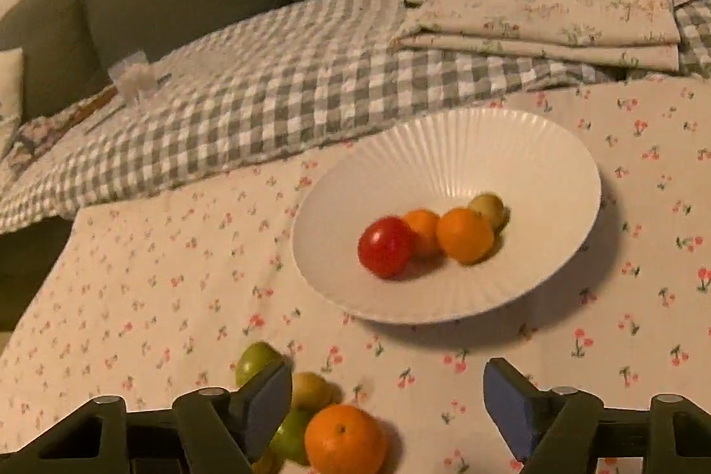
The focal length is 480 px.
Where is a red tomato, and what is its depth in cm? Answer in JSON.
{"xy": [386, 242], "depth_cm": 29.6}
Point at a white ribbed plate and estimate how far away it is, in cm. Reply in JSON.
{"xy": [432, 161], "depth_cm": 38.1}
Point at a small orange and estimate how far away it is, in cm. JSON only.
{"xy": [421, 222], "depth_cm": 31.8}
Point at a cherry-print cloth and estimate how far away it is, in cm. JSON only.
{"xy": [703, 286], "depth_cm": 23.8}
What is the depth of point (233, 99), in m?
0.531
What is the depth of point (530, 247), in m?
0.285
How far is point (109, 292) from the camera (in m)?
0.444
